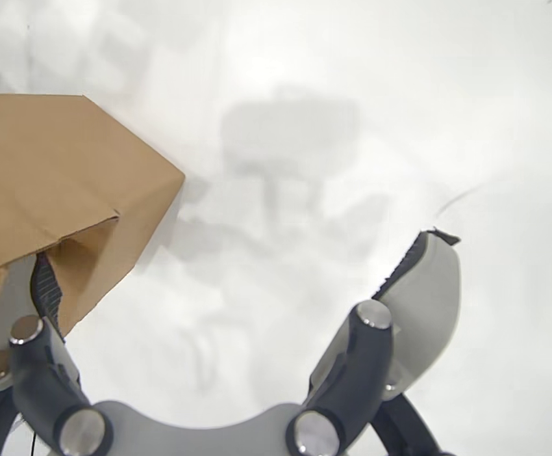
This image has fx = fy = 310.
Q1. Straight-line distance, the point at x=209, y=267 to the point at x=188, y=270? Answer in mm.
A1. 16 millimetres

Q2. What's the range from the camera to the point at x=80, y=118?
A: 50 millimetres
B: 85 millimetres
C: 143 millimetres
A2. C

Q3. When you look at this picture and think about how far things are from the camera, which would you say is nearer, the point at x=387, y=203 or the point at x=368, y=40?
A: the point at x=368, y=40
B: the point at x=387, y=203
A3. A

Q4. depth of the point at x=188, y=270
A: 104 millimetres
B: 214 millimetres
A4. B

Q5. Estimate the real-world distance between the point at x=80, y=118 and the point at x=368, y=40.
A: 87 millimetres
B: 50 millimetres
C: 263 millimetres
D: 151 millimetres
A5. D

Q6. farther from camera: the point at x=209, y=267 or the point at x=417, y=31?
A: the point at x=209, y=267
B: the point at x=417, y=31
A6. A

Q7. Distance from the point at x=387, y=203 to the point at x=417, y=31?
A: 87 millimetres
B: 42 millimetres
A7. A

Q8. From the camera, how far is the point at x=412, y=371?
A: 28 millimetres
B: 94 millimetres
C: 15 millimetres
D: 51 millimetres
A8. B

